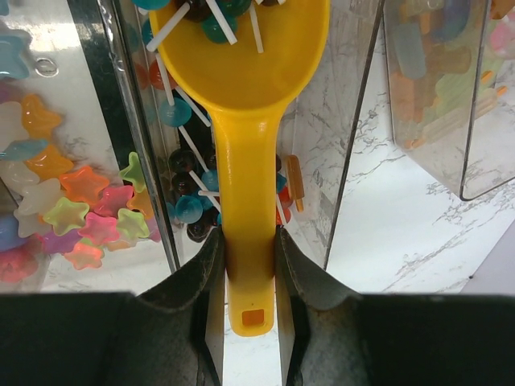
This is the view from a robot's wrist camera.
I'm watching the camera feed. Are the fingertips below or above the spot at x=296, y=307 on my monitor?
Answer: above
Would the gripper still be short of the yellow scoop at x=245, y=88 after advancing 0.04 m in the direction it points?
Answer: no
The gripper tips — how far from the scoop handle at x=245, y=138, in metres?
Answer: 0.057 m
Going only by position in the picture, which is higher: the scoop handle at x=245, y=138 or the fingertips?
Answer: the scoop handle at x=245, y=138
